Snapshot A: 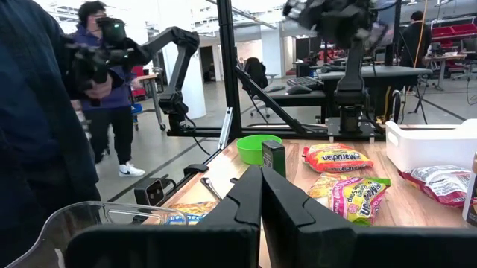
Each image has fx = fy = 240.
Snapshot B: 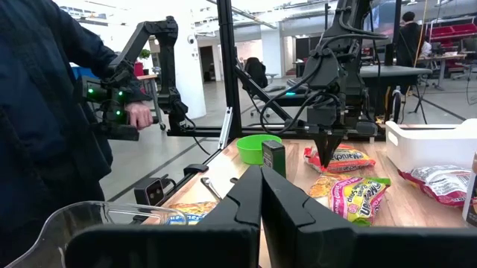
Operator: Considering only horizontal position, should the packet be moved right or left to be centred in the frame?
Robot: left
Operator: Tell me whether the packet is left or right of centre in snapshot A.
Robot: right
